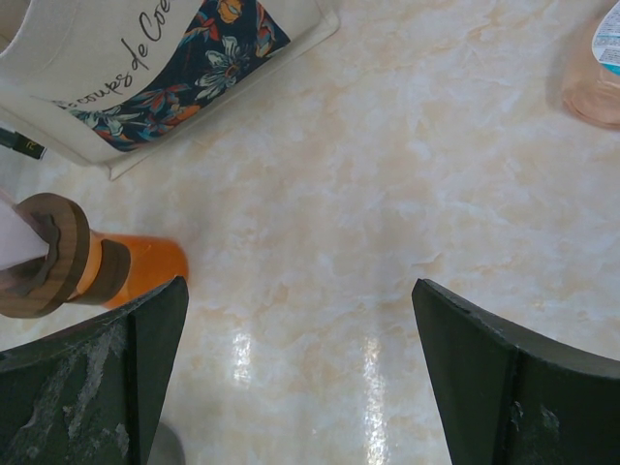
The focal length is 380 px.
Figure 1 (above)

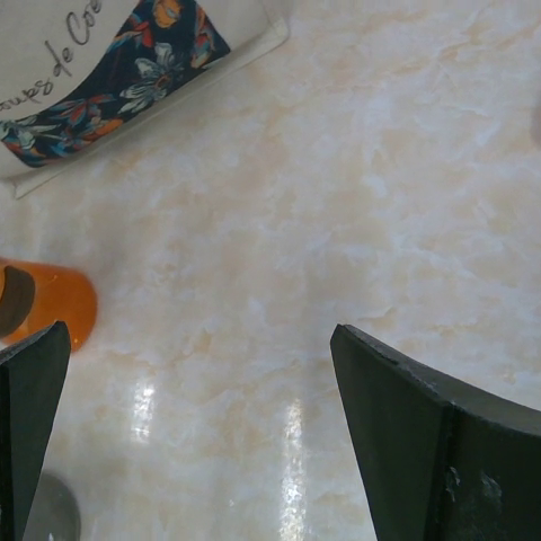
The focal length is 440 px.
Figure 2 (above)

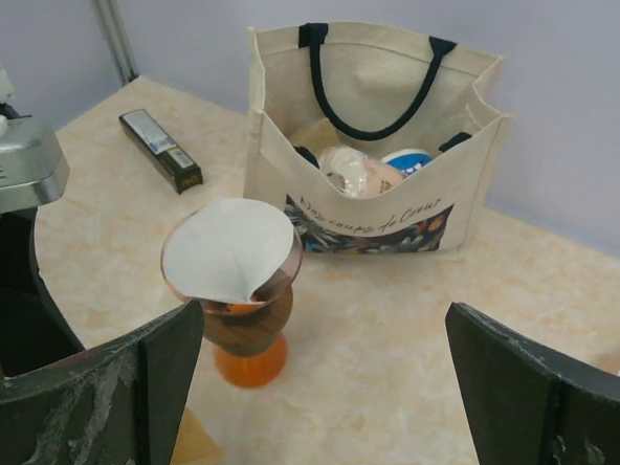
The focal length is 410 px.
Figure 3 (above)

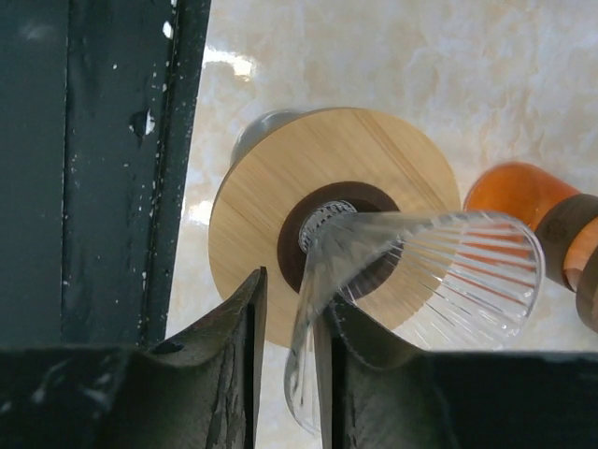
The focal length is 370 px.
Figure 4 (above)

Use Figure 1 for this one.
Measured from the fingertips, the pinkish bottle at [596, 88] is 28.0 centimeters away.
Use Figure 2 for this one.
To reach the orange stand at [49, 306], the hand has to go left.
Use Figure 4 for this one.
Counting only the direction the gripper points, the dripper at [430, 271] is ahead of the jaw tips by 2.0 centimeters.
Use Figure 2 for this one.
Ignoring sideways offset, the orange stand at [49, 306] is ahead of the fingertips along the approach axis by 13.6 centimeters.
